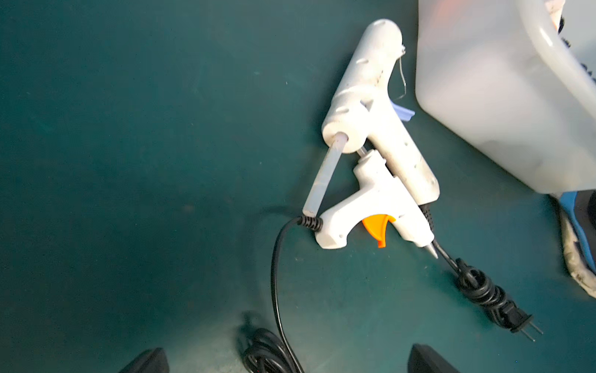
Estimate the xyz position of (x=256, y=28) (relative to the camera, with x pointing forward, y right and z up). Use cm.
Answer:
(21.8, -3.6, 12.4)

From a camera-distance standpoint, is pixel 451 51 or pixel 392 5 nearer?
pixel 451 51

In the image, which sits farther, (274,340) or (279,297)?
(279,297)

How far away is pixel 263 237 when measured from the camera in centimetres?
17.8

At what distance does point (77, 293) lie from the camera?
122 millimetres

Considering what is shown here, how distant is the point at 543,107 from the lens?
25.3cm

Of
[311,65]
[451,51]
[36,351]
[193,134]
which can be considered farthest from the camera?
[451,51]

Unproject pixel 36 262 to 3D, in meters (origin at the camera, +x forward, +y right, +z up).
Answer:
(0.118, -0.131, -0.035)

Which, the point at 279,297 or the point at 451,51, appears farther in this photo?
the point at 451,51

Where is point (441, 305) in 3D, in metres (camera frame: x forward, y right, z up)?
(0.251, 0.146, -0.114)

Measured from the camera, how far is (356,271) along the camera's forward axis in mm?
210

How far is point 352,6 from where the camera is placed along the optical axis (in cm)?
28.9

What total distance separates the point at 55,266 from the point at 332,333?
17.8 centimetres

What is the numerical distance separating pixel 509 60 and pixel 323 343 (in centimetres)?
26.3

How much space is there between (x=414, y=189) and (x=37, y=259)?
27.3 cm

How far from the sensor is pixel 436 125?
12.48 inches

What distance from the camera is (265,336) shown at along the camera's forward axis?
0.147m

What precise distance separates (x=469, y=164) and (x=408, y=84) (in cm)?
13.1

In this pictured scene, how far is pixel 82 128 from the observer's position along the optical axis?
0.463 ft

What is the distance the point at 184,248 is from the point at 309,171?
4.33 inches

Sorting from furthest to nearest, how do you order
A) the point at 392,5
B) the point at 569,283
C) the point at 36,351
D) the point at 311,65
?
the point at 569,283 → the point at 392,5 → the point at 311,65 → the point at 36,351

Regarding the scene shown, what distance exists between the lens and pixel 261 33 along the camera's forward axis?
220 mm

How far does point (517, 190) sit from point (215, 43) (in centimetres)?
45.1
